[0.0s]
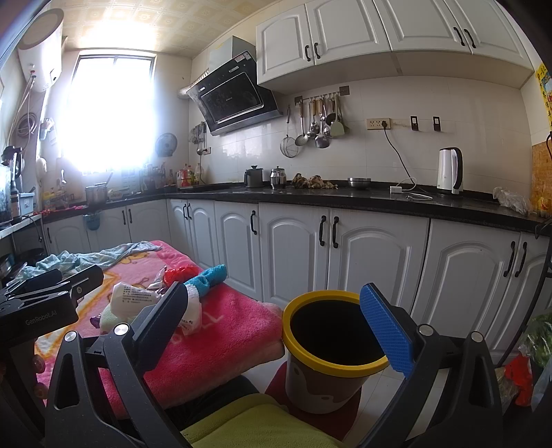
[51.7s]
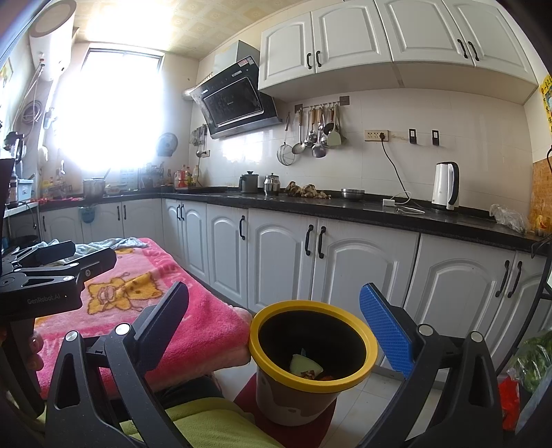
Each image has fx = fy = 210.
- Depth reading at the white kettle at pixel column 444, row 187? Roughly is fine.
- Around 29 inches
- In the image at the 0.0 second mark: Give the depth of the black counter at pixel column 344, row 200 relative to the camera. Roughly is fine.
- Around 30 inches
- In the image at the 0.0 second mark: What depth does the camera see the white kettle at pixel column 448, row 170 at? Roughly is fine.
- Around 29 inches
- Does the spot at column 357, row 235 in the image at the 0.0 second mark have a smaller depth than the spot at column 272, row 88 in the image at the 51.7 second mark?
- Yep
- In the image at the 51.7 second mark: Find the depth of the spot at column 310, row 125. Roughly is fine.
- Around 54 inches
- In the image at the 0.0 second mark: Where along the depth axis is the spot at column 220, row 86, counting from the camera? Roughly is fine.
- Around 58 inches
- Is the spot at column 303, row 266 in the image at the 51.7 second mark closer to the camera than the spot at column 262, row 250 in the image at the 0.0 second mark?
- Yep
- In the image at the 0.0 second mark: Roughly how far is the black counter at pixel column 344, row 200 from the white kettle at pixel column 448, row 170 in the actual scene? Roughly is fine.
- Around 24 inches
